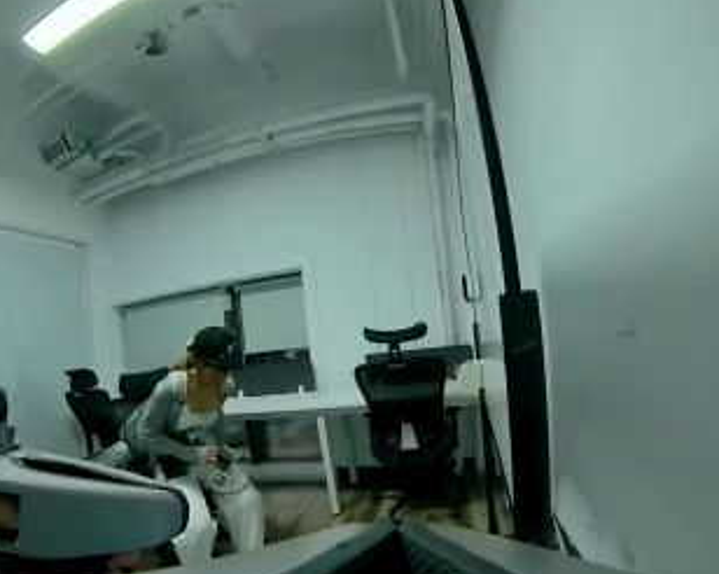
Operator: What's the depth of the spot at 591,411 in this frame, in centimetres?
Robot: 104.9
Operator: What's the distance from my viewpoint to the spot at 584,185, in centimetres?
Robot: 103.3
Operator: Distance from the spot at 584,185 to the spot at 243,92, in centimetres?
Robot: 333.5
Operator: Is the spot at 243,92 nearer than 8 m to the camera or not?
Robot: Yes
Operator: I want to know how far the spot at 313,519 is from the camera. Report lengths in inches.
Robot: 78.6
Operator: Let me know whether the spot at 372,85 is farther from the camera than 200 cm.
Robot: Yes
